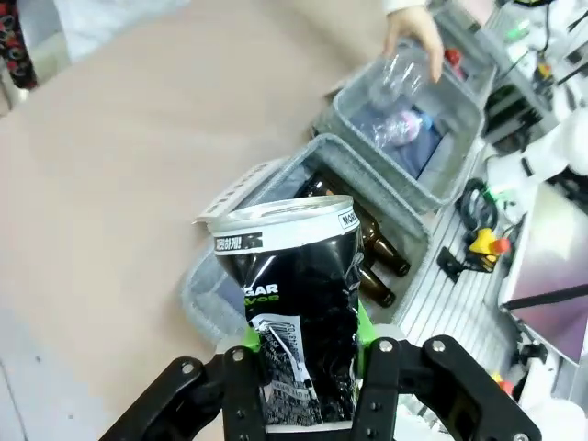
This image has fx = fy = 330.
Query: Is the Bottle basket at [276, 184] farther from the camera than the black can at [299, 308]? Reply YES or NO.
Result: YES
Query: Distance between the black can at [299, 308] and the Bottle basket at [276, 184] please
Give it in m. Reply in plain English.
Result: It comes to 0.275 m.
Query: What's nearer the camera in this picture, point [487, 420] or point [429, 107]? Reply in plain English.
Result: Point [487, 420], by the look of it.
Query: From where the camera stands, is point [279, 70] or point [519, 38] closer? Reply in plain English.
Result: Point [279, 70] is closer to the camera.
Query: hey which is further back, point [425, 108] or point [539, 277]
Reply in plain English.
Result: Point [539, 277] is the more distant one.
Query: Tell me the distance from the camera to point [340, 256]. Give it in m. Reply in plain English.
Result: I'd say 0.108 m.
Query: What distance separates point [519, 38] from point [487, 420], in m? Reply in plain English.
Result: approx 2.145 m
Query: Report the point-to-point distance between point [539, 277] and point [425, 108]. Give it in m. Reply in plain English.
Result: Approximately 0.619 m.
